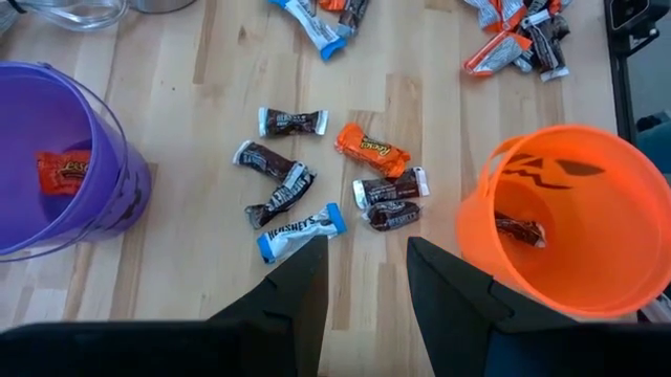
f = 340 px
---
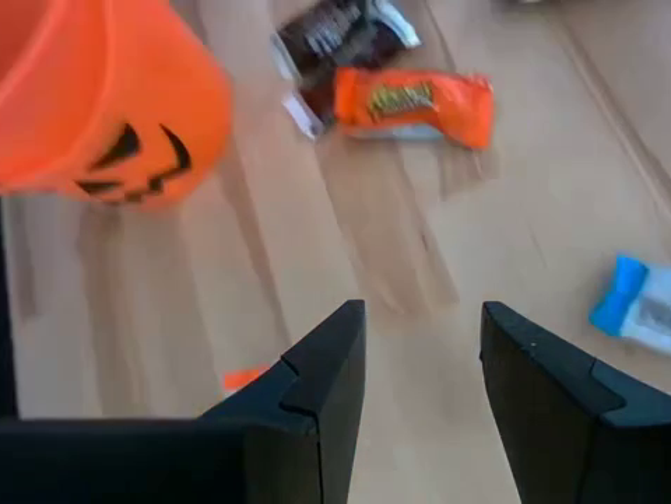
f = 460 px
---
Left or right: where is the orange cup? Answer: left
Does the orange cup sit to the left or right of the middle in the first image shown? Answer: right
